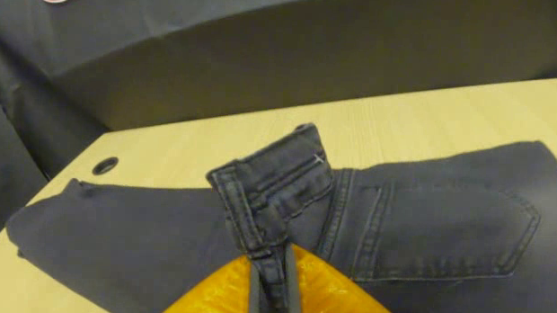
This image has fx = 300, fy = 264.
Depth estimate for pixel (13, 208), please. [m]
0.608 meters or so.
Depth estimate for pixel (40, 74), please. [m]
0.472 meters or so.
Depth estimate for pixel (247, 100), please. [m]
0.497 meters or so.
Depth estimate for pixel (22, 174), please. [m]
0.588 meters or so.
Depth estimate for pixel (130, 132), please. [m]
0.571 meters or so.
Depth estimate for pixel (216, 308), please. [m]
0.088 meters or so.
